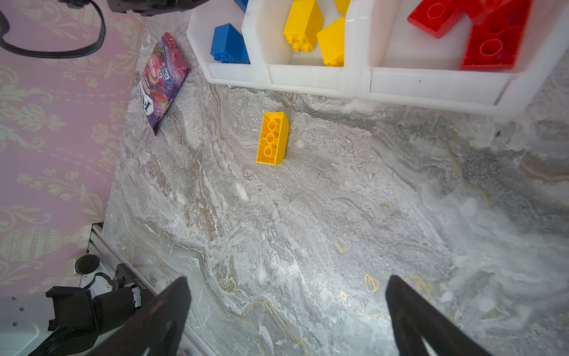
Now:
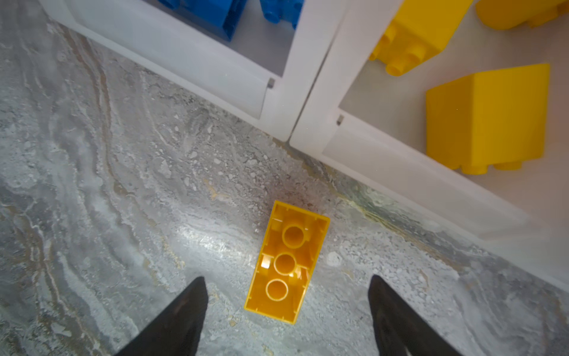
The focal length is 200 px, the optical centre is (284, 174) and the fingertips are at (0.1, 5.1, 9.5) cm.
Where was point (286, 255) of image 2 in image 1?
[270, 134]
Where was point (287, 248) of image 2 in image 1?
[270, 131]
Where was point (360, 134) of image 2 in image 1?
[279, 69]
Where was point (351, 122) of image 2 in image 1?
[272, 66]
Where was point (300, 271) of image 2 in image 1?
[275, 141]
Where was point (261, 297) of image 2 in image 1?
[262, 156]
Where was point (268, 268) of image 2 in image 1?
[264, 143]
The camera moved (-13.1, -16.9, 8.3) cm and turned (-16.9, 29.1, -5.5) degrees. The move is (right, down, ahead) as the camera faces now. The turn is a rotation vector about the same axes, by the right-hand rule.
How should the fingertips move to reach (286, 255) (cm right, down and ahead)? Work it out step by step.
Same point in image 1: (270, 134)
Lens distortion: small
With the camera's turn undone = (270, 134) rotated by (16.9, -29.1, 5.5) degrees = (152, 42)
Disparity in y = 42 - 255 = -213 px
Pixels from centre = 42 - 174 = -132 px
Depth = (focal length * move down - pixels from centre * move ahead) / disparity = (200 * (-16.9) - (-132) * 8.3) / (-213) = (-3380 - (-1095.6)) / (-213) = -2284.4 / (-213) = 10.7 cm
Right of the camera: about 0.1 cm
Down from the camera: about 4.0 cm
From the fingertips = (right, down, depth) - fingertips = (0.1, 4.0, 10.7) - (0.1, 5.1, 9.5) = (0.0, -1.1, 1.2) cm
Is that point where the fingertips would close? no
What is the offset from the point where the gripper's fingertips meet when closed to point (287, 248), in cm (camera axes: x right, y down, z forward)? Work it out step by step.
Same point in image 1: (270, 131)
Lens distortion: small
With the camera's turn undone = (270, 131) rotated by (16.9, -29.1, 5.5) degrees = (152, 37)
Disparity in y = 37 - 248 = -211 px
Pixels from centre = 37 - 174 = -137 px
Depth = (focal length * move down - pixels from centre * move ahead) / disparity = (200 * (-16.9) - (-137) * 8.3) / (-211) = (-3380 - (-1137.1)) / (-211) = -2242.9 / (-211) = 10.6 cm
Right of the camera: about 0.2 cm
Down from the camera: about 3.6 cm
From the fingertips = (right, down, depth) - fingertips = (0.2, 3.6, 10.6) - (0.1, 5.1, 9.5) = (0.1, -1.5, 1.1) cm
Is that point where the fingertips would close? no
